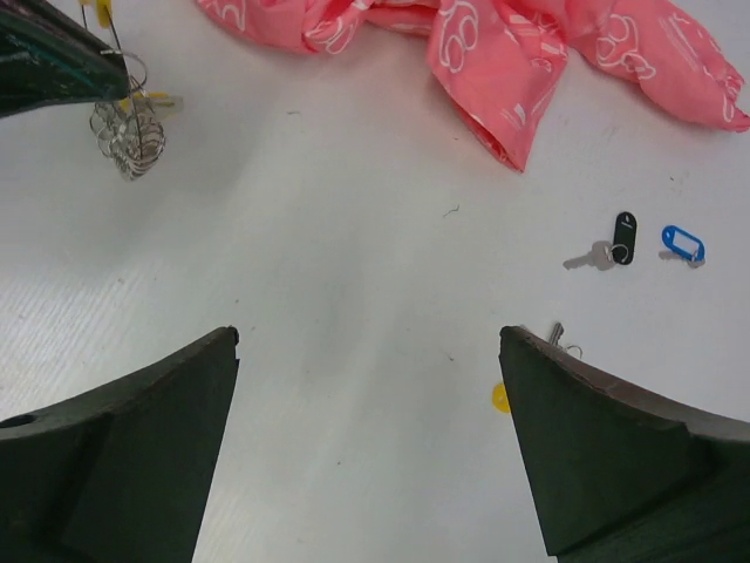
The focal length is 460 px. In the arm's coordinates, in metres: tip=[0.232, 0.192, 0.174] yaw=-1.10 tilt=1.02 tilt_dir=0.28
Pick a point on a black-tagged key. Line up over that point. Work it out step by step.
Black-tagged key: at (608, 246)
Where the gripper would land: (297, 331)
Offset right in the picture ~ 0.266 m
Offset up in the picture ~ 0.070 m
Picture right, in the arm's axes = (cos(yaw), sin(yaw)) = (cos(-1.10), sin(-1.10)) = (0.454, -0.891)
Picture up, in the arm's axes = (-sin(yaw), cos(yaw)) = (0.891, 0.454)
Move = offset right * picture right + offset up * picture up = 0.266 * (0.454, -0.891) + 0.070 * (0.891, 0.454) = (0.183, -0.205) m
Goal = tip + move = (0.232, 0.192) + (0.183, -0.205) = (0.415, -0.013) m
Length of the move = sqrt(0.183**2 + (-0.205)**2) = 0.275 m
Already lined up (within 0.02 m)? 0.275 >= 0.02, so no
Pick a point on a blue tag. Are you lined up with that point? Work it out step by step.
Blue tag: at (683, 244)
Where the gripper would land: (297, 331)
Offset right in the picture ~ 0.351 m
Offset up in the picture ~ 0.076 m
Picture right, in the arm's axes = (cos(yaw), sin(yaw)) = (cos(-1.10), sin(-1.10)) = (0.454, -0.891)
Picture up, in the arm's axes = (-sin(yaw), cos(yaw)) = (0.891, 0.454)
Move = offset right * picture right + offset up * picture up = 0.351 * (0.454, -0.891) + 0.076 * (0.891, 0.454) = (0.227, -0.278) m
Goal = tip + move = (0.232, 0.192) + (0.227, -0.278) = (0.459, -0.086) m
Length of the move = sqrt(0.227**2 + (-0.278)**2) = 0.359 m
Lined up (within 0.02 m)? 0.359 >= 0.02, so no
